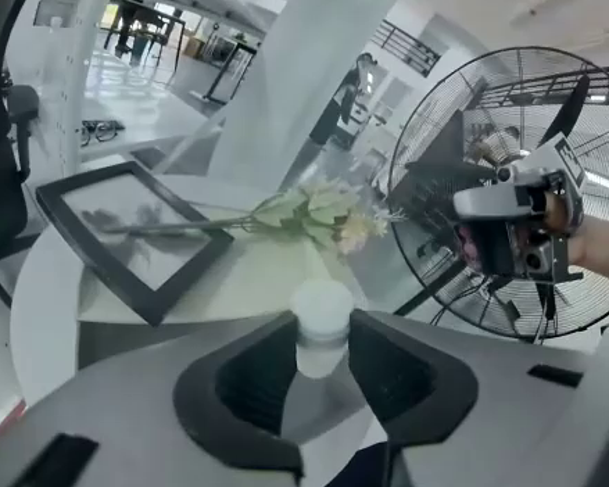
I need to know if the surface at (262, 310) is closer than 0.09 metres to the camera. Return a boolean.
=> false
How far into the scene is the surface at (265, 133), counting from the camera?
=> 0.568 metres
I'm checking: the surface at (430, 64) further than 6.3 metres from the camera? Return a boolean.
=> false
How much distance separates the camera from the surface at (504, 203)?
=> 0.132 metres
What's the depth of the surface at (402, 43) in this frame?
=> 3.006 metres
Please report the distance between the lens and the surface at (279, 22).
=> 0.381 metres
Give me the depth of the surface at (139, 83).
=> 0.640 metres
